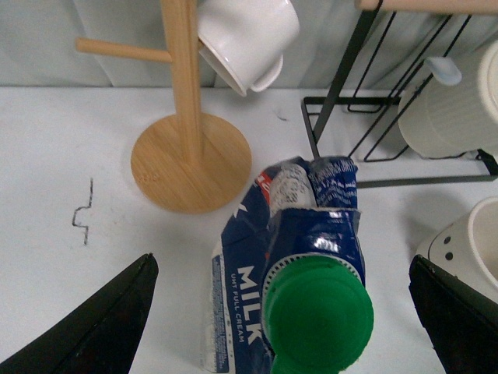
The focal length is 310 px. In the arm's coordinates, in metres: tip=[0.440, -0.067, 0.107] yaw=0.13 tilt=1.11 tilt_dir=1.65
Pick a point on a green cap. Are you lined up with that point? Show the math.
Green cap: pixel (318, 312)
Where the gripper would land, going straight down: (276, 257)
Offset right in the image ≈ 0.008 m
Offset up in the image ≈ -0.019 m
Image right, in the arm's axes = (cos(yaw), sin(yaw)) = (cos(0.13), sin(0.13)) = (0.992, 0.130)
Image up, in the arm's axes = (-sin(yaw), cos(yaw)) = (-0.130, 0.992)
Move = offset right × image right + offset up × image up = 0.008 × (0.992, 0.130) + (-0.019) × (-0.130, 0.992) = (0.010, -0.018) m
Goal = tip + move = (0.440, -0.067) + (0.010, -0.018) = (0.450, -0.085) m
Length of the move = √(0.010² + (-0.018)²) = 0.021 m
Lined up (within 0.02 m)? 0.021 ≥ 0.02, so no
